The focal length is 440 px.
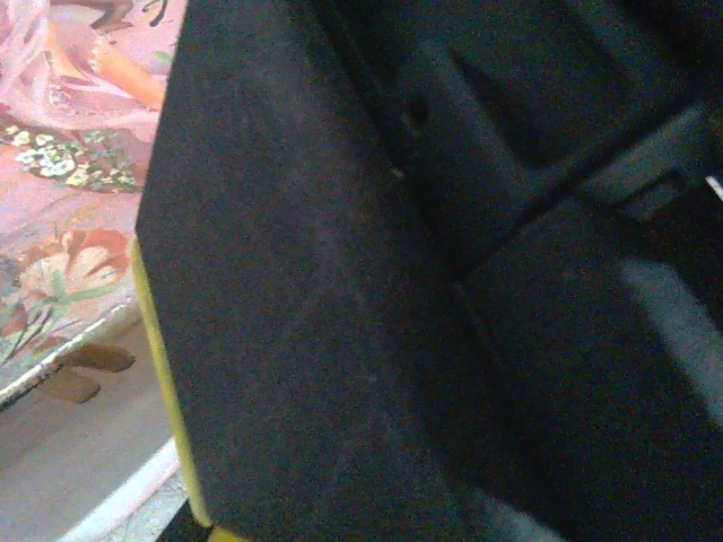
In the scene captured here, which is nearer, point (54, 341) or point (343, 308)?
point (343, 308)

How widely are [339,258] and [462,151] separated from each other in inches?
0.46

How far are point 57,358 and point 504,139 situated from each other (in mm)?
175

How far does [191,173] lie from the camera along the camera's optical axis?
0.144 feet

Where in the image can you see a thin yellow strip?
[158,361]

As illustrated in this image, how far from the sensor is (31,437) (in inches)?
5.55

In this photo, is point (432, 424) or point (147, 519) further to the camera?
point (147, 519)

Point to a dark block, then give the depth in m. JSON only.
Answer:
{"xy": [395, 282], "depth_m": 0.031}

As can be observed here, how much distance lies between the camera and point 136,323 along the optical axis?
0.532 ft

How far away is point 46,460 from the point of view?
13.8 cm

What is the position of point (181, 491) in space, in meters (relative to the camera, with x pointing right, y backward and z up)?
(-0.058, -0.136, -0.068)

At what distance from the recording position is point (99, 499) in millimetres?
133

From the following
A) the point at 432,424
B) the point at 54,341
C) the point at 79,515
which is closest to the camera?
the point at 432,424

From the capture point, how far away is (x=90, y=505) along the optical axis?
0.133m

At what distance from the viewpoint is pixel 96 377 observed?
0.151 metres

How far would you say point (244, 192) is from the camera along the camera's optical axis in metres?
0.038

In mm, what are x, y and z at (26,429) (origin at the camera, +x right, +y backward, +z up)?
(-110, -142, -51)

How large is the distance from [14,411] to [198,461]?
140 millimetres

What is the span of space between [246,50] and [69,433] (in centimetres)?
15.3
